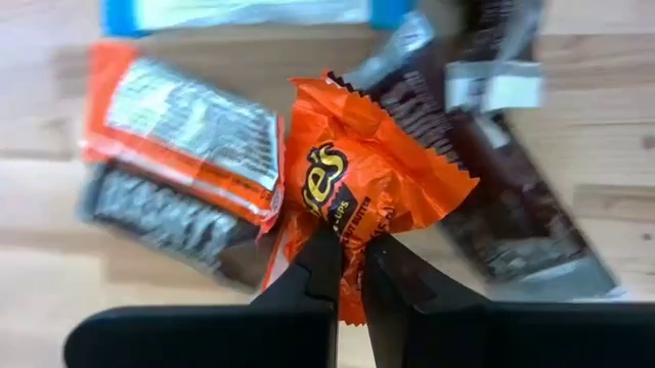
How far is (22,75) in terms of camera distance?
125 millimetres

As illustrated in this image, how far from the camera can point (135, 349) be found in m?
0.035

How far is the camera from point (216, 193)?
110 millimetres

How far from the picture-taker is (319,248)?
82 millimetres

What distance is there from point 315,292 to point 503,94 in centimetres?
6.9

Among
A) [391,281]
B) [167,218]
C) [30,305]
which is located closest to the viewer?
[391,281]

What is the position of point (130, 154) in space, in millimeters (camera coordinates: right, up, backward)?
(-65, 9, -111)

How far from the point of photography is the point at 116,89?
4.31 inches

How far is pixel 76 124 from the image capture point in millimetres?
127

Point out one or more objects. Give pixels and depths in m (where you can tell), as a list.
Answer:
- blue-and-white bar (246, 12)
- orange-wrapped candy (357, 184): 0.088 m

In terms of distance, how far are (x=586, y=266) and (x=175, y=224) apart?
0.129 m

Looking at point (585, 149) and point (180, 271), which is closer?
point (585, 149)

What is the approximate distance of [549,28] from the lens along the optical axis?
0.093 m

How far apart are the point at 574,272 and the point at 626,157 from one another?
41mm

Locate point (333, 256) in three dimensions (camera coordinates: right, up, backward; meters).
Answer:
(0.002, -0.017, -0.079)

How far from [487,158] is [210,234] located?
9.2 centimetres

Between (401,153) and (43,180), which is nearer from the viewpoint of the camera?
(401,153)

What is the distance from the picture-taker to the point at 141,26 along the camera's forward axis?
0.098 m
